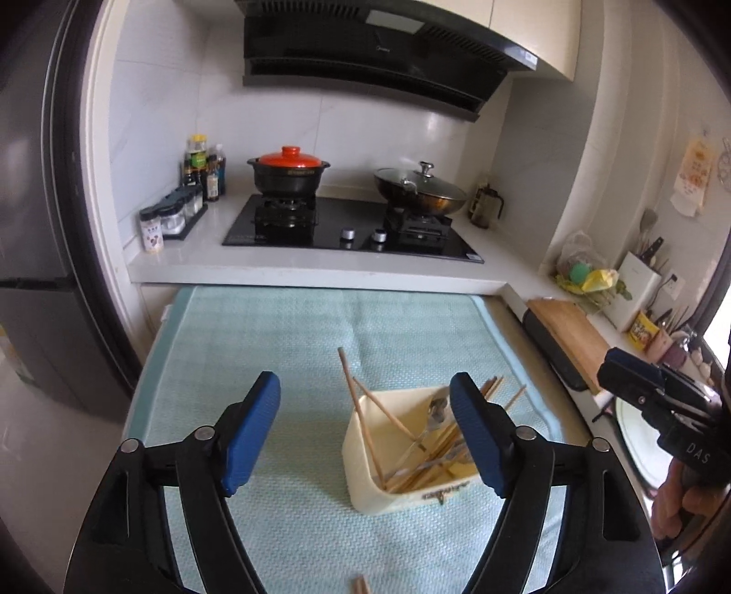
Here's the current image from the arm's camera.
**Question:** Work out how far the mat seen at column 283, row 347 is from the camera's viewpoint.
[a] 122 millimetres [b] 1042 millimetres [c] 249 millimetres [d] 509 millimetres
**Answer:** [d] 509 millimetres

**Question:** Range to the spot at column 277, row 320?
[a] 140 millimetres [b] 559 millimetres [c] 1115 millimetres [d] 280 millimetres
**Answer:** [b] 559 millimetres

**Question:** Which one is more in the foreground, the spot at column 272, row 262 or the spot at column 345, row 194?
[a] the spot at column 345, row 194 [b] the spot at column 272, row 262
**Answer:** [b] the spot at column 272, row 262

